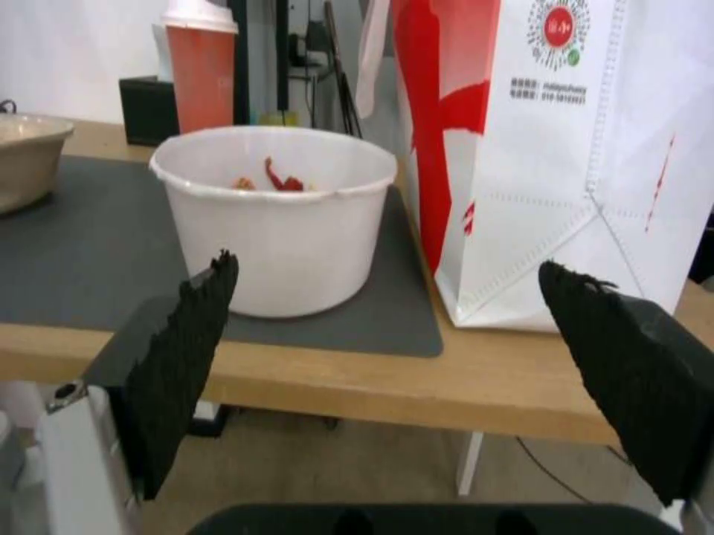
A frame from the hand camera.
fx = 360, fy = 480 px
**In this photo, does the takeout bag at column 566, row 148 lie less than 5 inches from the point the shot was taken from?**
Nope

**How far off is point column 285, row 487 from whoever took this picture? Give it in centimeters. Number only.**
109.4

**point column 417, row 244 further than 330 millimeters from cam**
Yep

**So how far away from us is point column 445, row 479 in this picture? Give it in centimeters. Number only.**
116.2

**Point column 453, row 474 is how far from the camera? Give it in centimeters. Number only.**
117.8

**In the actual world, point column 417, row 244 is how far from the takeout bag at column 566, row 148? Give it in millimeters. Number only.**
213

